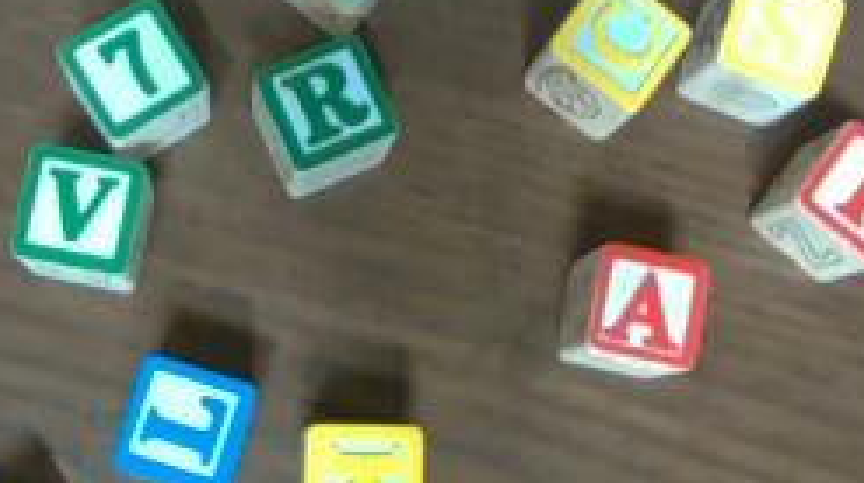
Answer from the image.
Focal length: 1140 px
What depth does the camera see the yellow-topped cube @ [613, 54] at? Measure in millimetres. Roughly 303 millimetres
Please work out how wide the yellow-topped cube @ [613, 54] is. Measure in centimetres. Roughly 3.0 centimetres
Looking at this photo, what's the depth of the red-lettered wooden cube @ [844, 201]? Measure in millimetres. Roughly 304 millimetres
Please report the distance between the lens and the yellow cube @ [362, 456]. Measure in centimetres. Roughly 29.0 centimetres
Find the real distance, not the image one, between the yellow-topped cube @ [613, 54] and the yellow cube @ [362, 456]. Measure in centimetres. Roughly 12.7 centimetres
